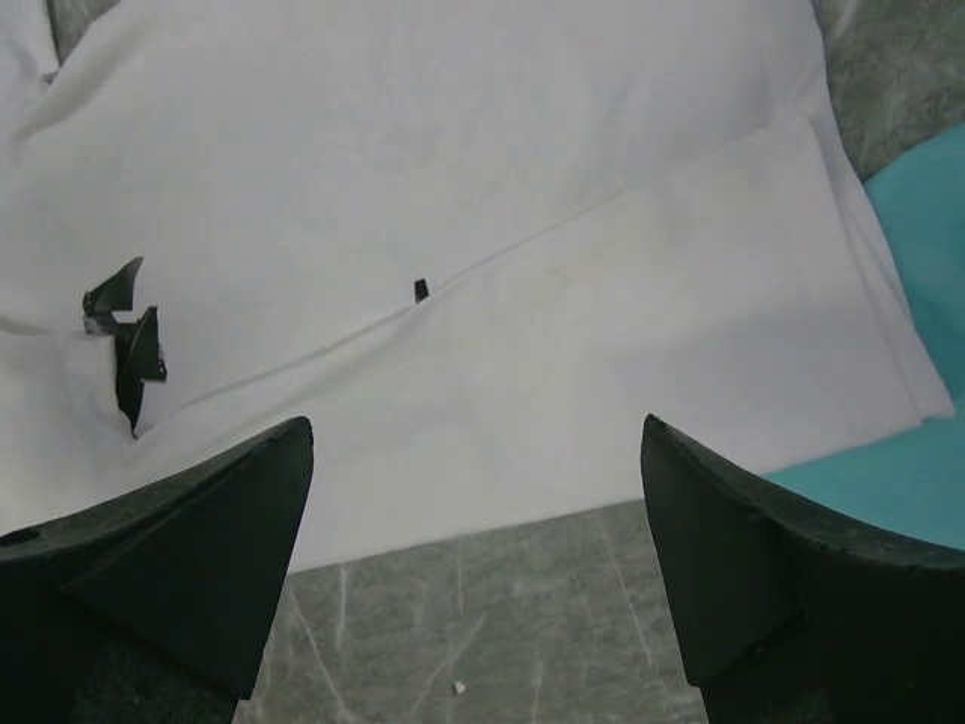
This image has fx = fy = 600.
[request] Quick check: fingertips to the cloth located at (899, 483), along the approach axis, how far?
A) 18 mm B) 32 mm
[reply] B)
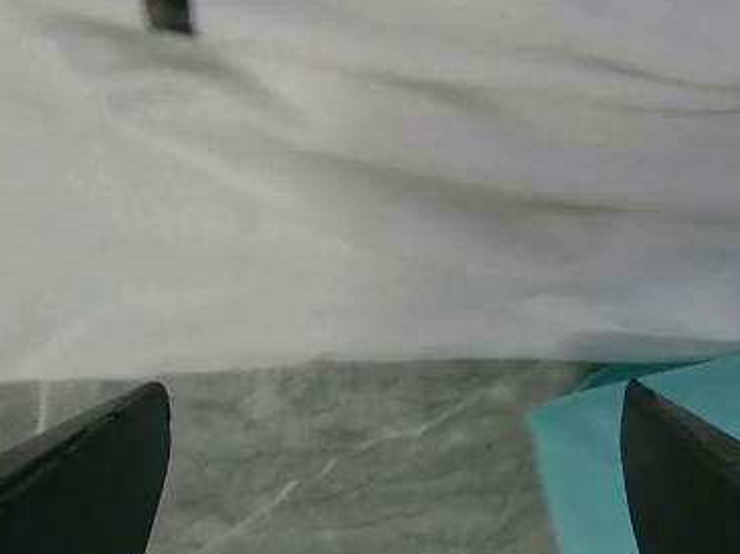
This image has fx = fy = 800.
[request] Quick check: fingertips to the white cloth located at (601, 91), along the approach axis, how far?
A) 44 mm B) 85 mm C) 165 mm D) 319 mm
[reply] B)
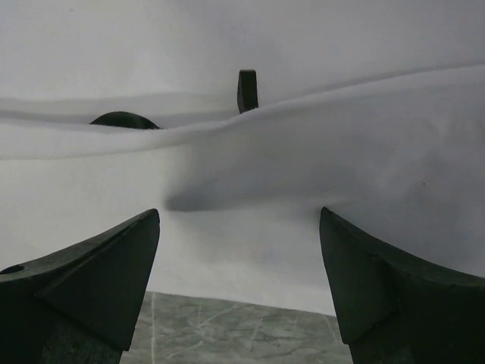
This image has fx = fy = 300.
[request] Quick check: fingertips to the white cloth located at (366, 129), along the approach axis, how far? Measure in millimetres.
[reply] 16 mm
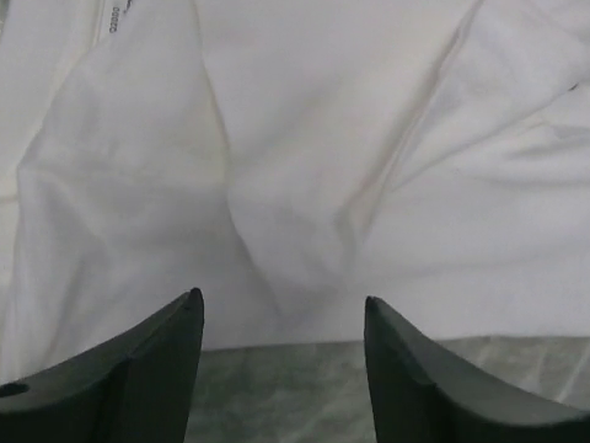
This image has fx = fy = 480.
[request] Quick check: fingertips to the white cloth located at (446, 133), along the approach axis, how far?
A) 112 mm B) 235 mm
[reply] A)
